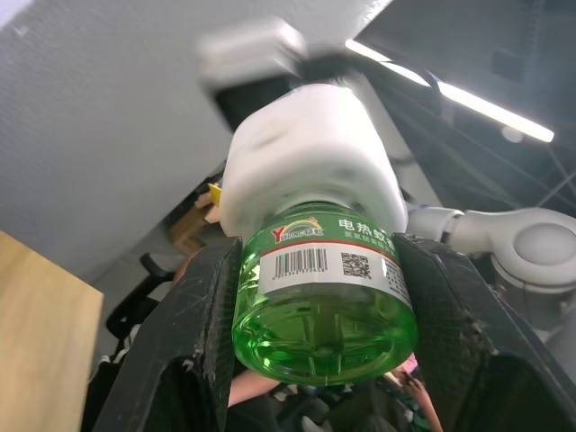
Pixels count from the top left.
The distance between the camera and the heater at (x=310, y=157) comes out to 3.8 inches.
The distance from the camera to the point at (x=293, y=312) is 2.9 inches.
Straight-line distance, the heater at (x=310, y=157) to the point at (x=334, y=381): 2.3 inches.
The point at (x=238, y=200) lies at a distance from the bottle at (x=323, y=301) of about 1.7 inches.
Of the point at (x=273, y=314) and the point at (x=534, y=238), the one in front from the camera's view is the point at (x=273, y=314).
